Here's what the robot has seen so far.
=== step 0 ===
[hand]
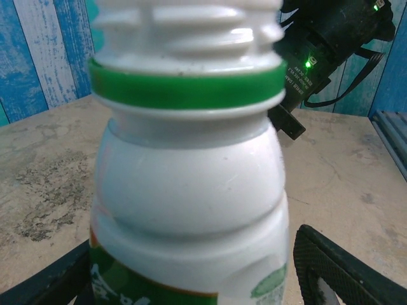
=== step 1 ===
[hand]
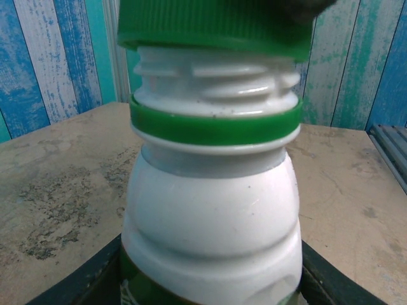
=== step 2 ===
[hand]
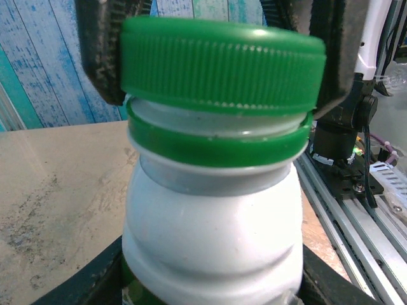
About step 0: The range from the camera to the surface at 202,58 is 5.1 centimetres.
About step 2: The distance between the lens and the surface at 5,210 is 39.9 centimetres.
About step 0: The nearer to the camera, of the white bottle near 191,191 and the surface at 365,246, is the white bottle near 191,191.
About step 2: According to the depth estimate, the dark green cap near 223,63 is 4.0 centimetres from the camera.
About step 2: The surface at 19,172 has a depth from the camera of 49.2 centimetres.
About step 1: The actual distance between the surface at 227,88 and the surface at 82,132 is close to 55.7 centimetres.
